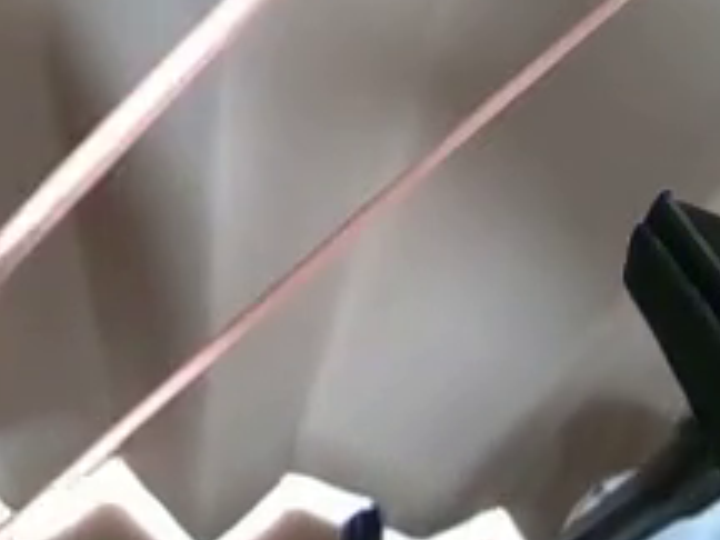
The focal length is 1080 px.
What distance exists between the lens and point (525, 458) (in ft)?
3.081

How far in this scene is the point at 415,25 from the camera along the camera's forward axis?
1.641ft

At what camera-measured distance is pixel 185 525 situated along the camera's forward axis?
1.048m

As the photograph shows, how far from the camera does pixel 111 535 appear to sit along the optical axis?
1041mm

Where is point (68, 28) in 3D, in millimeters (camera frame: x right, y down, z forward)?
(-134, -111, 482)

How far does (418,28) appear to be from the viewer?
502mm

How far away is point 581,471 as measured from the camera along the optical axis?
941 mm

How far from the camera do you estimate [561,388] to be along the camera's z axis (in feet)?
2.667

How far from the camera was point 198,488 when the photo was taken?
0.988m

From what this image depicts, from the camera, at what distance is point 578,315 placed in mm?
720
